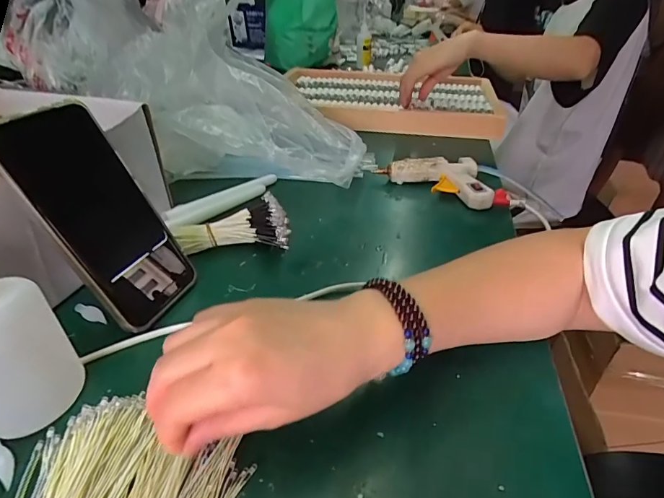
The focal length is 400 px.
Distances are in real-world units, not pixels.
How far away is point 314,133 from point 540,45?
411 mm

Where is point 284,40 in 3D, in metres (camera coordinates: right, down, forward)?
(-0.111, -0.497, 0.975)

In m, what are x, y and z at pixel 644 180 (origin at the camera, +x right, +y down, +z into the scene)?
(1.019, -0.222, 1.225)

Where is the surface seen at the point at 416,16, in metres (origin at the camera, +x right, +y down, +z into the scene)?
(0.384, -1.047, 1.791)

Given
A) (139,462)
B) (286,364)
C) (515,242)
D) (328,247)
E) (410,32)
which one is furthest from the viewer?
(410,32)

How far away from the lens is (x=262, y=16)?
1.10 meters

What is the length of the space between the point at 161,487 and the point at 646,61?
1305mm

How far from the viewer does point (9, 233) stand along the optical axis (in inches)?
11.71

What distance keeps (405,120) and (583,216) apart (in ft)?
2.99

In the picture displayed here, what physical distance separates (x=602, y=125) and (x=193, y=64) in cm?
86.0

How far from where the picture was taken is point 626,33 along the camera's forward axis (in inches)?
29.16

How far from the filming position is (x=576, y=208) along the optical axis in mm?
1068

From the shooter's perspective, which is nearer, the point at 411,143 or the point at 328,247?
the point at 328,247

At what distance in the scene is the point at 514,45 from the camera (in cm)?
61.4

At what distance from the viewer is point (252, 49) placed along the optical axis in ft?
3.83

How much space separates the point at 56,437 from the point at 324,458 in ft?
0.51

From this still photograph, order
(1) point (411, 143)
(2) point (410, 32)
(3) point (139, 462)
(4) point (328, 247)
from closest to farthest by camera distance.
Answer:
(3) point (139, 462), (4) point (328, 247), (1) point (411, 143), (2) point (410, 32)

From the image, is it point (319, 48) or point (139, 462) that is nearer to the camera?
point (139, 462)

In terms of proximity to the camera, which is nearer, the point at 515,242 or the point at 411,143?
the point at 515,242

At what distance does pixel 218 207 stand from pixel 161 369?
0.970ft

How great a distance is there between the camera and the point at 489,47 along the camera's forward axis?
1.992 ft

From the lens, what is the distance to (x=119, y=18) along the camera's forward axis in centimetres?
64.5

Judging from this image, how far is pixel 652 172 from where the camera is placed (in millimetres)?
1010
